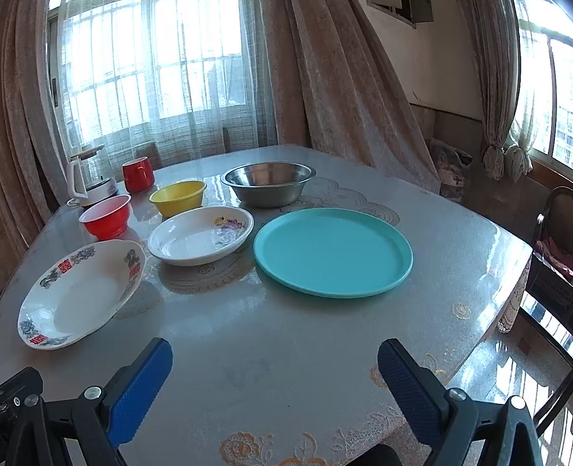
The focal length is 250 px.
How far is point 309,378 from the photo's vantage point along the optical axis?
175mm

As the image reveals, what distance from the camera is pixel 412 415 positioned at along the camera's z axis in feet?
0.197

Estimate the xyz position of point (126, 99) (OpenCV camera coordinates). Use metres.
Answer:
(-0.727, -0.657, 0.893)

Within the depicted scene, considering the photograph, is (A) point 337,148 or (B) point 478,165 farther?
(B) point 478,165

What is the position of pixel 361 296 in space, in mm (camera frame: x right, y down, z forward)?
(76, 63, 242)

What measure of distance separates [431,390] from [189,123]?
1.243 m

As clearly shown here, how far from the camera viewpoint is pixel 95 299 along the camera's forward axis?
24.5cm

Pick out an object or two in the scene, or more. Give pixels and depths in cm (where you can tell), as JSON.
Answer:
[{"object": "red mug", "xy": [138, 175], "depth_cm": 60.0}, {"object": "steel bowl", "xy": [269, 183]}, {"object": "chair", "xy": [564, 241]}, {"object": "yellow bowl", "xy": [178, 197]}, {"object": "teal plate", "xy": [331, 251], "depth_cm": 33.0}, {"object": "white kettle", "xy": [87, 175], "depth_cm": 55.4}]

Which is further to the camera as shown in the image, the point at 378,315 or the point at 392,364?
the point at 378,315

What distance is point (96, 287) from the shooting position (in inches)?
10.30

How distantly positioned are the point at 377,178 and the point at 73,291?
0.683 meters

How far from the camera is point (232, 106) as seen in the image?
3.782 feet

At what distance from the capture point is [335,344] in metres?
0.204

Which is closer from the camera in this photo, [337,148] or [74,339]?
[74,339]

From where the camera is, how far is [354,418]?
0.464 ft

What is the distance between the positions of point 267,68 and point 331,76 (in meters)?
0.304

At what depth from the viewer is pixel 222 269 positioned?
30.5 centimetres

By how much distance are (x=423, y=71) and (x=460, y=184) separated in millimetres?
1078
